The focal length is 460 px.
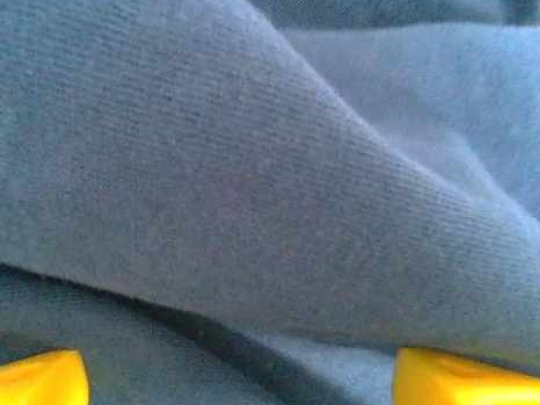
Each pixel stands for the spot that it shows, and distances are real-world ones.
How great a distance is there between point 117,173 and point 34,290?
0.120 ft

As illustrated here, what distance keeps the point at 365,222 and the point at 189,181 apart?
0.026 metres

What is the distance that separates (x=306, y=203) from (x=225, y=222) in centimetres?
1.2

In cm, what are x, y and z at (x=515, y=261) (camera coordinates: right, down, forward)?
(3.7, 0.9, 7.1)

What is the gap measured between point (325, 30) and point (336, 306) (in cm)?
7.2

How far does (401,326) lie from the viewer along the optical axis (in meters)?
0.076

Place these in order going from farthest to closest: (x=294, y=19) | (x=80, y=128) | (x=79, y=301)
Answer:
(x=294, y=19), (x=79, y=301), (x=80, y=128)

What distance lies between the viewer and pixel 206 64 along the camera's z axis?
62 millimetres

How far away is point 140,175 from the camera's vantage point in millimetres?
64

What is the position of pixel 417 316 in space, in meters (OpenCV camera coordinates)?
(0.023, 0.018, 0.074)

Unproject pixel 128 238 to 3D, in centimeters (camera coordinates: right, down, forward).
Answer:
(-2.1, 0.5, 6.7)

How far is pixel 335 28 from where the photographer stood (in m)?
0.116

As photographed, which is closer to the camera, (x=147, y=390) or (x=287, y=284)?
(x=287, y=284)

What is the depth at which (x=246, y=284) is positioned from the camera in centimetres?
7.2

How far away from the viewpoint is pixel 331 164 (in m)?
0.066

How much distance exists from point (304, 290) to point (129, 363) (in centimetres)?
4.3

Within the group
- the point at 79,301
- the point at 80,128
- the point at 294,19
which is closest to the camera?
the point at 80,128

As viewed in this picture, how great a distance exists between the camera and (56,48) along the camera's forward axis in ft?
0.193

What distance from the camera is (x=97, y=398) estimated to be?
0.091 m

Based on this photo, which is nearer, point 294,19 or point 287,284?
point 287,284

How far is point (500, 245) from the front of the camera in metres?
0.071

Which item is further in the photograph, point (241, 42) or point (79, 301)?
point (79, 301)
